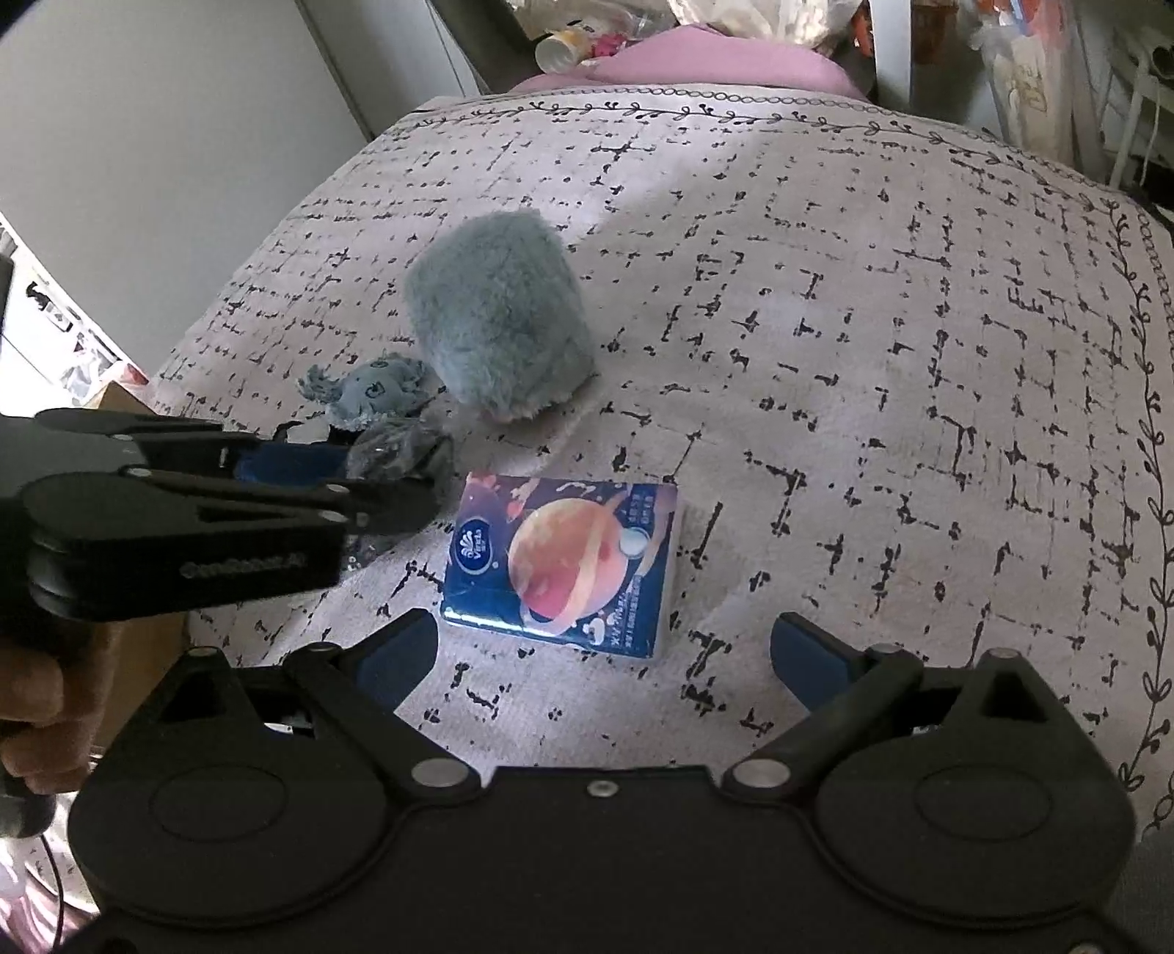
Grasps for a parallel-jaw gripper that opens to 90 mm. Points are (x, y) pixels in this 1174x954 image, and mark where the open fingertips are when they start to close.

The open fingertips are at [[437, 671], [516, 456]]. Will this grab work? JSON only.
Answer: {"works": false, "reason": "blocked"}

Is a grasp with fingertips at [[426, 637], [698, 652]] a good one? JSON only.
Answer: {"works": false, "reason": "blocked"}

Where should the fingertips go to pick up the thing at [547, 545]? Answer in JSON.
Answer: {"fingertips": [[553, 709], [578, 459]]}

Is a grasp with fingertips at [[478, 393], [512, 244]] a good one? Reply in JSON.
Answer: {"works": false, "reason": "slips"}

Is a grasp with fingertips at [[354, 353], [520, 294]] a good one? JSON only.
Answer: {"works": false, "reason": "finger_hits_object"}

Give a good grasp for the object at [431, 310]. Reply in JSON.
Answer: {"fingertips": [[405, 352], [599, 288]]}

